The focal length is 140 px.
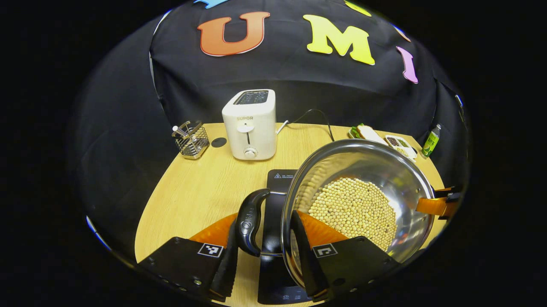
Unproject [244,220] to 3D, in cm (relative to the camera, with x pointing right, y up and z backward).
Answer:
(-2.7, -7.0, -11.4)

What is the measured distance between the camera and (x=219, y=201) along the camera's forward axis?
0.829 ft

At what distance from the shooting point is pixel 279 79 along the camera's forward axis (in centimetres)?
44.4

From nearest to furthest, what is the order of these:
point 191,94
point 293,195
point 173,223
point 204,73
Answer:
point 293,195 < point 173,223 < point 204,73 < point 191,94

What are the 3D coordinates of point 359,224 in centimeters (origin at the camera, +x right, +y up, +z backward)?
(13.3, -12.1, -15.4)

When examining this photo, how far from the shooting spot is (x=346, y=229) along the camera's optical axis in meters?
0.152

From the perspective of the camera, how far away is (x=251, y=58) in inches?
15.07

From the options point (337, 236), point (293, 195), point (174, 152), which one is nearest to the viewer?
point (337, 236)

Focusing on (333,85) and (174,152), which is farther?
(174,152)

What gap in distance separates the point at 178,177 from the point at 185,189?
5.5 cm

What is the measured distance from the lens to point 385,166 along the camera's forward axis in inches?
7.58

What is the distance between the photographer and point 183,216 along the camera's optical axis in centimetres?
21.6

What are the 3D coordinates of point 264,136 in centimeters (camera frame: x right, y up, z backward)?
(-1.8, 4.8, -29.8)

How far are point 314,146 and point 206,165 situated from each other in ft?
1.037

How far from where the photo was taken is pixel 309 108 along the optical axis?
1.709ft

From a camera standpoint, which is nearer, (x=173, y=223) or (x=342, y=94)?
(x=173, y=223)

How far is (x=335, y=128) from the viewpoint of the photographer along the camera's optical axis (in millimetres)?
486

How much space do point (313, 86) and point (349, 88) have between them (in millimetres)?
167

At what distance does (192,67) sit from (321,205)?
665mm

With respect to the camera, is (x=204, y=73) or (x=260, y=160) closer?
(x=260, y=160)

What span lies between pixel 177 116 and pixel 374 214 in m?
0.799

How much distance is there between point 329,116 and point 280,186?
1.529 feet

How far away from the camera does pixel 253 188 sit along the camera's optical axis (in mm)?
279
